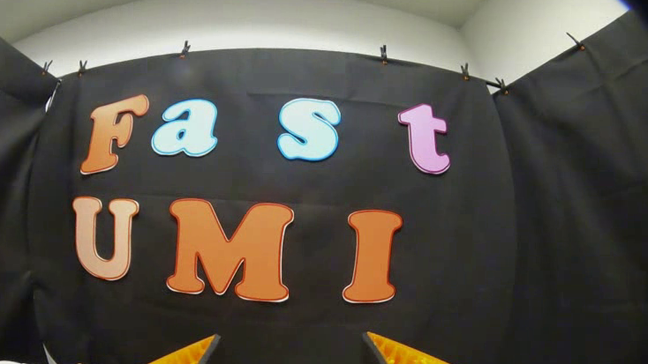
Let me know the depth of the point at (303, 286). About 74.0 cm
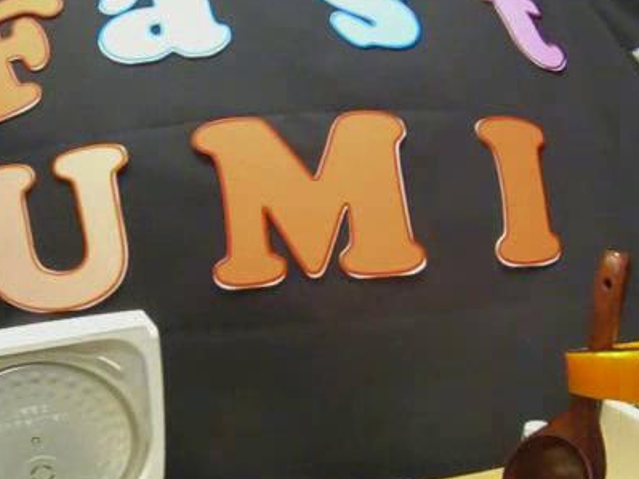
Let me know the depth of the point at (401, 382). About 87.4 cm
